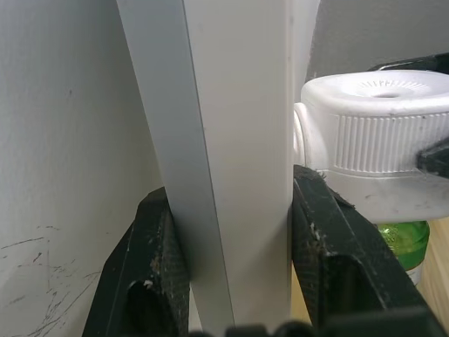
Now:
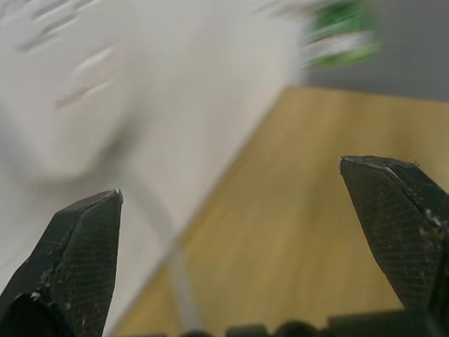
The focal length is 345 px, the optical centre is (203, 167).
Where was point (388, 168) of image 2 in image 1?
on the gripper
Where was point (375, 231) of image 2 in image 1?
on the gripper
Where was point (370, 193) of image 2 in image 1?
on the gripper
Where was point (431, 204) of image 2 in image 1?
on the gripper
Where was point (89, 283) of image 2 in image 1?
on the gripper
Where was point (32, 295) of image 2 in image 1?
on the gripper
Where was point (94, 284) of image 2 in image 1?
on the gripper
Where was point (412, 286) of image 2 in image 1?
on the gripper
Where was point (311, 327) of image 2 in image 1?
on the gripper
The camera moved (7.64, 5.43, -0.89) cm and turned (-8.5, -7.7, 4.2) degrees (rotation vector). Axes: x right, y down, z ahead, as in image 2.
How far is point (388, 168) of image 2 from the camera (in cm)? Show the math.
Match in image 1: it moves with the camera, so can't triangulate
Depth by eye ~ 8.1 cm
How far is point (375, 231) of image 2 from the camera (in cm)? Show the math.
Match in image 1: it moves with the camera, so can't triangulate
Depth by eye ~ 8.7 cm
